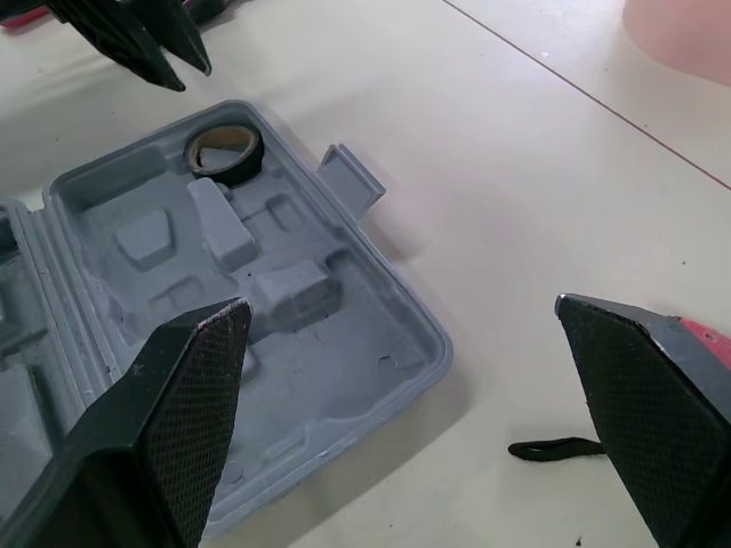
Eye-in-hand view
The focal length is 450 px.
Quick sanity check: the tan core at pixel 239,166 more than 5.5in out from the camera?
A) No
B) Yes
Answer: B)
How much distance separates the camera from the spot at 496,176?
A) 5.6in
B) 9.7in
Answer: B)
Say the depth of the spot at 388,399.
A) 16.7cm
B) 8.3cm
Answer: A)
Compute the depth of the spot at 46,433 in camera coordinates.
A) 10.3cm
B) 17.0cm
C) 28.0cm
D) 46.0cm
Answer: B)
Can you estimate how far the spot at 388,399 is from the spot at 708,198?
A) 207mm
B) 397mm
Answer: A)
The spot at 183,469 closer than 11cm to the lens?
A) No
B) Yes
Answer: B)
